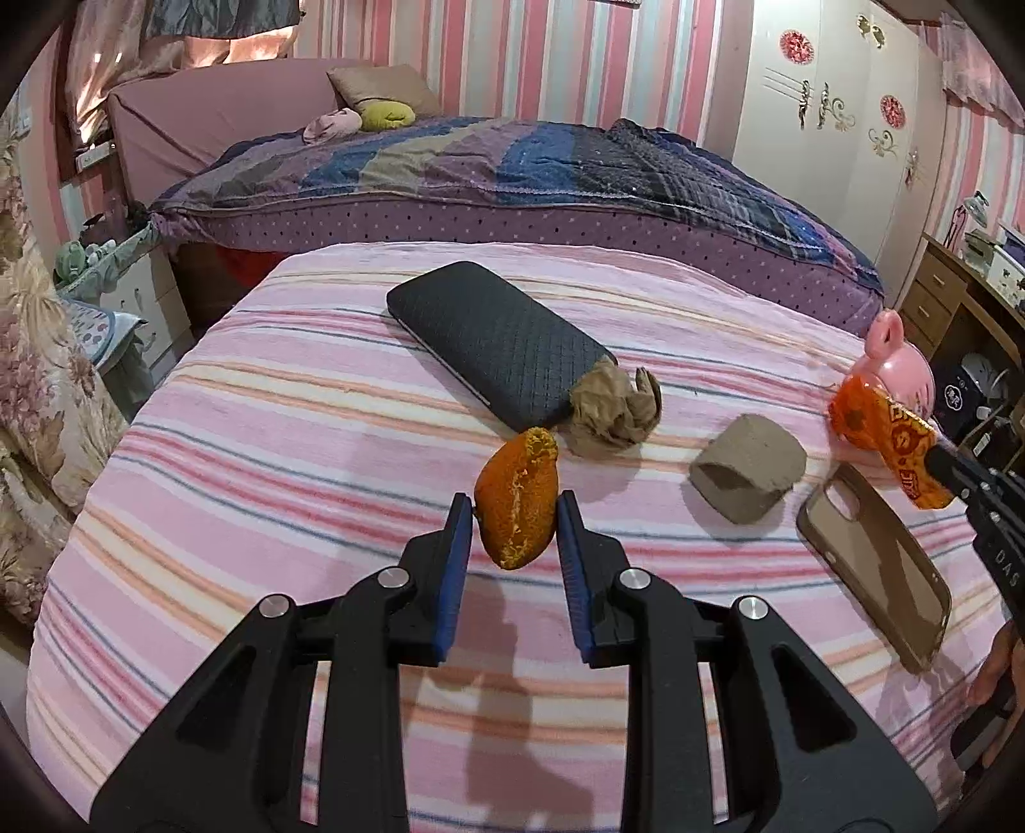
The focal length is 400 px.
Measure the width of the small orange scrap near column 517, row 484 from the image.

2.4 cm.

